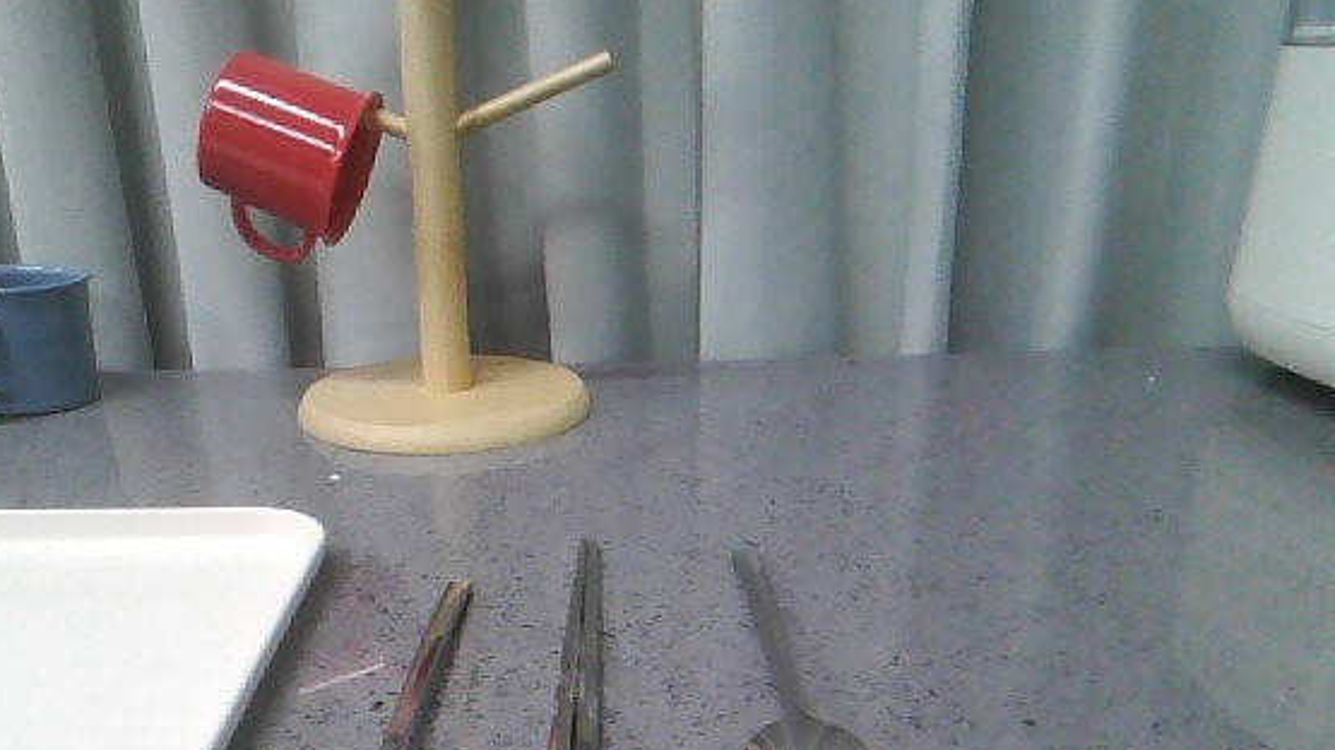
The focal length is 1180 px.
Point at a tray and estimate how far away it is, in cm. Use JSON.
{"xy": [15, 693], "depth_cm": 34.7}
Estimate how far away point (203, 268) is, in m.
0.694
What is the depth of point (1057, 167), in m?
0.660
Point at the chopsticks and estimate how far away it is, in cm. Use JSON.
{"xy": [583, 647], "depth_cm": 36.6}
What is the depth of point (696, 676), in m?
0.347
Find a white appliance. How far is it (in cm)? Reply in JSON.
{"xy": [1288, 191], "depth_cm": 55.5}
